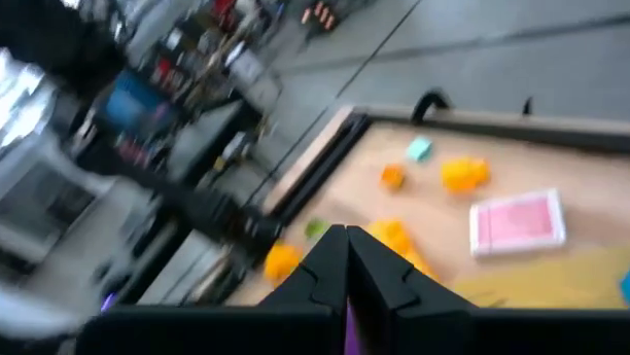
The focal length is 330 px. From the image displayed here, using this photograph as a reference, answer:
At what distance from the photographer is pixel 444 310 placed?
0.184 feet

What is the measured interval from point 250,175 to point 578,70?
2729 millimetres

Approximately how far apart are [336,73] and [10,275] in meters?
5.247

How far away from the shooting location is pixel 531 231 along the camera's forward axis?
13.73 inches

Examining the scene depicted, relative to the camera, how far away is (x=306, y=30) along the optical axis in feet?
17.304

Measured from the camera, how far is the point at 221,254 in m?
0.829

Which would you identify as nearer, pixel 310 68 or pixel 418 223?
pixel 418 223

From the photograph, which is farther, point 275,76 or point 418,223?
point 275,76

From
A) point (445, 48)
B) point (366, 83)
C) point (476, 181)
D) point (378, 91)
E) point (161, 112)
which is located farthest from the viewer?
point (366, 83)

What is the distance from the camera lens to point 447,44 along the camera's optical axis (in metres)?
2.587

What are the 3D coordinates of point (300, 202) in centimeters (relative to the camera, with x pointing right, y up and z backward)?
(-3.1, -5.3, -71.2)

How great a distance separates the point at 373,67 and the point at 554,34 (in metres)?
1.620

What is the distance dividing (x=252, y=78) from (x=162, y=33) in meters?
1.419

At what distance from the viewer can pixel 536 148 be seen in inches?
16.90

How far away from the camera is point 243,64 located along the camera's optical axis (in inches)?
210.09

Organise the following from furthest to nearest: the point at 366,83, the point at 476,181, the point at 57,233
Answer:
the point at 57,233 > the point at 366,83 > the point at 476,181

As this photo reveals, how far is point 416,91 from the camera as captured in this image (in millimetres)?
2467

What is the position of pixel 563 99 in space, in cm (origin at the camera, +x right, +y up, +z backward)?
(116.0, 36.5, -155.2)

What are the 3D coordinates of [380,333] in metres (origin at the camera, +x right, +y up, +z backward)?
(0.013, -0.032, -0.068)

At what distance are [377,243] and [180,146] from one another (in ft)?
4.433

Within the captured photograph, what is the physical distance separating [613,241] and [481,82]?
1968 mm

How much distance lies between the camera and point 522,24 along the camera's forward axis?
6.980 ft
